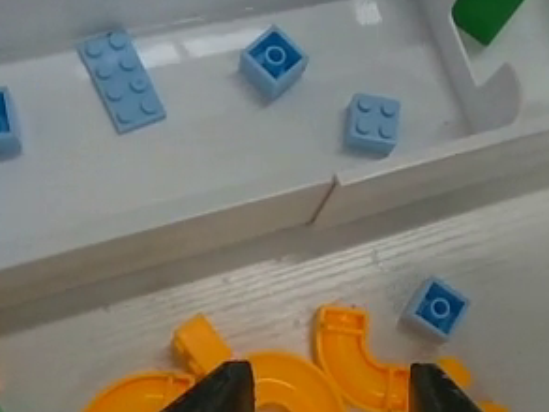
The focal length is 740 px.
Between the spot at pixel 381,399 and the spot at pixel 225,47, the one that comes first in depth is the spot at pixel 381,399.
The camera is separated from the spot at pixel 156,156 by 24.2 cm.
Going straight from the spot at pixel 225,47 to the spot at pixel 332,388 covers 11.9 cm.
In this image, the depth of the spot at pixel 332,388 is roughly 22.1 cm.
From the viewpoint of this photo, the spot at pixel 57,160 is 23.8 cm away.
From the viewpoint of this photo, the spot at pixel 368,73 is 26.2 cm away.
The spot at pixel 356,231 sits 24.8 cm from the camera.
